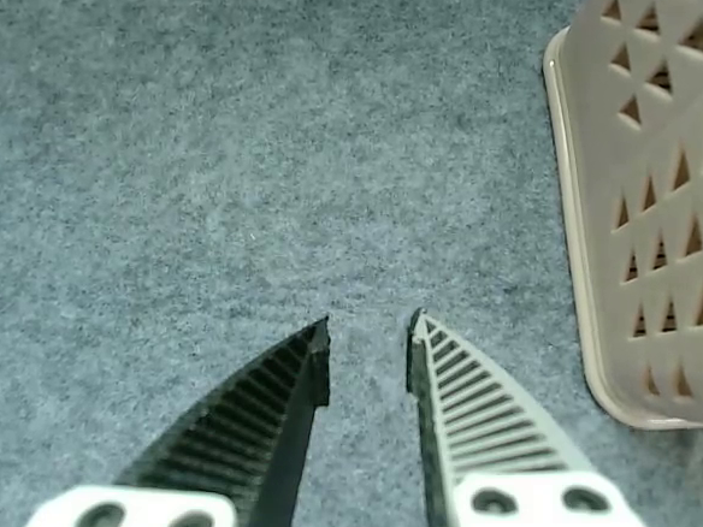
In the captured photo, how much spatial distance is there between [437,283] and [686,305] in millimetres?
77

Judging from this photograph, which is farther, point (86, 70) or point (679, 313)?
point (86, 70)

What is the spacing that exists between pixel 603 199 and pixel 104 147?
0.17 m

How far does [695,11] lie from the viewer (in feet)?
0.37

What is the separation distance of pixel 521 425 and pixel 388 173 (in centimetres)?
11.9

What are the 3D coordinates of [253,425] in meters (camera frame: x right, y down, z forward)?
(-0.017, 0.028, 0.097)

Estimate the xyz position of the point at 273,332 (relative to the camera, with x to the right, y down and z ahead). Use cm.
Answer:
(-2.6, 2.3, 18.3)

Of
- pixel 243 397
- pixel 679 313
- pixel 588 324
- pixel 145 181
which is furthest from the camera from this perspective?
pixel 145 181

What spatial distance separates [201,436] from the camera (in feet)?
0.30

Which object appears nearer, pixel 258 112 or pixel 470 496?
pixel 470 496

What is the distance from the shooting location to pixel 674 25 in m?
0.12

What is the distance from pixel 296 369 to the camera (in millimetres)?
117

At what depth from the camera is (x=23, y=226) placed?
0.20 metres

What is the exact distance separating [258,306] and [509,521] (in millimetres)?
127

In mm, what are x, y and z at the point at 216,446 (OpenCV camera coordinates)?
(-22, 30, 90)

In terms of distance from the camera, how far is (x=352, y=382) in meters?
0.18

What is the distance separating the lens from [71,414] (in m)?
0.18

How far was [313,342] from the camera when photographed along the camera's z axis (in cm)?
12.8

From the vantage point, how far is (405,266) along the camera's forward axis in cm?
18.7

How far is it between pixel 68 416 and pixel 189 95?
120mm

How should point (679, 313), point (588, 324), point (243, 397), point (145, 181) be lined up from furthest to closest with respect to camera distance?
point (145, 181)
point (588, 324)
point (679, 313)
point (243, 397)

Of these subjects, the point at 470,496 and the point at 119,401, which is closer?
the point at 470,496

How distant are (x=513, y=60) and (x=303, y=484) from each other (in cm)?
16.6
